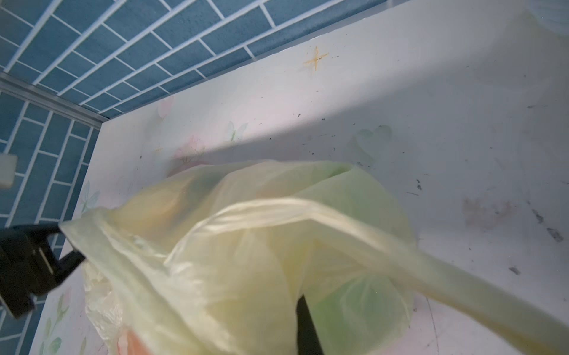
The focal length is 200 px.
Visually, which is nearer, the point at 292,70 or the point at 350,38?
the point at 350,38

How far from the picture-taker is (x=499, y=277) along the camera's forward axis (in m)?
0.140

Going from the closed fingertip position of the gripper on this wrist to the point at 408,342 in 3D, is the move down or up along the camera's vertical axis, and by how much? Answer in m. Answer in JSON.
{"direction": "down", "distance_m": 0.063}

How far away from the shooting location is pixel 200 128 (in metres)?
0.348

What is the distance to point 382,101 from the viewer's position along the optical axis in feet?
0.687

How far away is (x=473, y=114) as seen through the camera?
0.170 m

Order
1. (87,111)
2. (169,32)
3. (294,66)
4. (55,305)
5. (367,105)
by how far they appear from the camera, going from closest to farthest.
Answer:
(367,105) → (294,66) → (169,32) → (55,305) → (87,111)

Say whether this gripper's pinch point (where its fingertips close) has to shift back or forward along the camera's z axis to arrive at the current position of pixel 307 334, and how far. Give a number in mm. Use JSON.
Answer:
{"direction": "back", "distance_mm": 27}

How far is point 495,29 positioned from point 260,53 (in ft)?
0.986

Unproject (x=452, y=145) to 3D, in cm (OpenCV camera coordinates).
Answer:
(14.0, -3.3, 17.2)

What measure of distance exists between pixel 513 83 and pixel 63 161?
892mm

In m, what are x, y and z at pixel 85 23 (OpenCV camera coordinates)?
(-0.328, -0.245, 0.323)

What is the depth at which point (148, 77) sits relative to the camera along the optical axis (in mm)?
431

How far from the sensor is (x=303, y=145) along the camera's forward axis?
241mm

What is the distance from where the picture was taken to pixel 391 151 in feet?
0.635

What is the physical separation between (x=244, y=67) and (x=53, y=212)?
63.6 centimetres

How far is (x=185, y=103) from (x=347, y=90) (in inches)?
12.49

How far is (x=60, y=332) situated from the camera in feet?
1.346

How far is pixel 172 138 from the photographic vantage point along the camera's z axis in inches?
15.10

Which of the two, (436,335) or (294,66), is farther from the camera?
(294,66)

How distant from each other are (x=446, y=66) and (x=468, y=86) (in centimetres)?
2.8

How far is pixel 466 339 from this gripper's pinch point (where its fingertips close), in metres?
0.143

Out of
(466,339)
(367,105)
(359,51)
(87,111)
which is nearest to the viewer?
(466,339)

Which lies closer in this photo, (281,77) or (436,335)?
(436,335)

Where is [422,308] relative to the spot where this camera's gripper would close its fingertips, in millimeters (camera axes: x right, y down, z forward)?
(104, 39, 61)

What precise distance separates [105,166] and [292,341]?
63.7cm

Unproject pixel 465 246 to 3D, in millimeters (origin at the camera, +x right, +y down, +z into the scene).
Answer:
(134, 43, 152)
